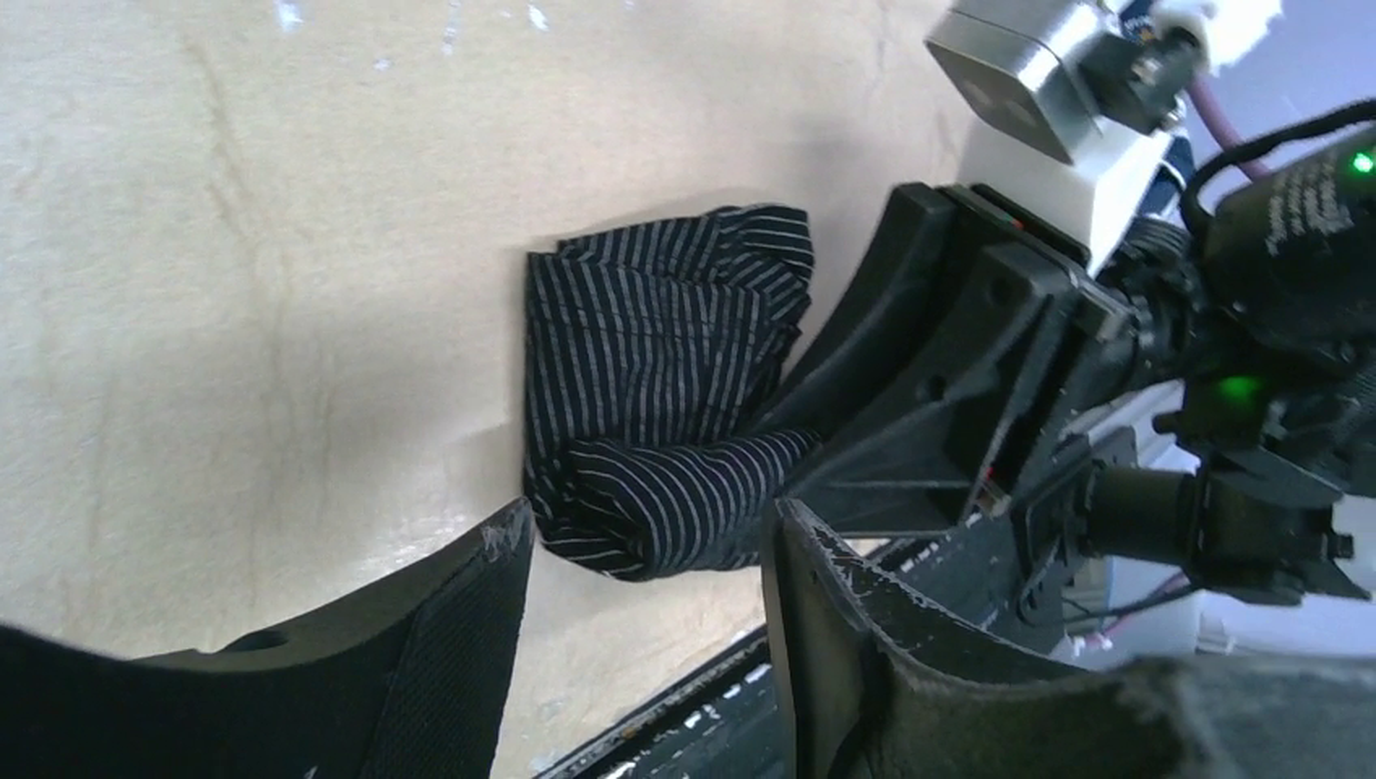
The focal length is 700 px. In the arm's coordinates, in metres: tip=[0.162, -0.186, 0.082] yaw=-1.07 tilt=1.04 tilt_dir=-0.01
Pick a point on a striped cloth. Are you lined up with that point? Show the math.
Striped cloth: at (666, 301)
Spot straight below the gripper: (500, 483)
Offset right in the picture ≈ 0.053 m
Offset up in the picture ≈ 0.059 m
Picture right, in the arm's axes = (cos(yaw), sin(yaw)) = (cos(-1.07), sin(-1.07)) = (0.480, -0.877)
Picture up, in the arm's axes = (-sin(yaw), cos(yaw)) = (0.877, 0.480)
Move = offset right × picture right + offset up × picture up = 0.053 × (0.480, -0.877) + 0.059 × (0.877, 0.480) = (0.077, -0.018) m
Goal = tip + move = (0.162, -0.186) + (0.077, -0.018) = (0.239, -0.204) m
Distance to move = √(0.077² + (-0.018)²) = 0.079 m
Lined up (within 0.02 m)? 0.079 ≥ 0.02, so no
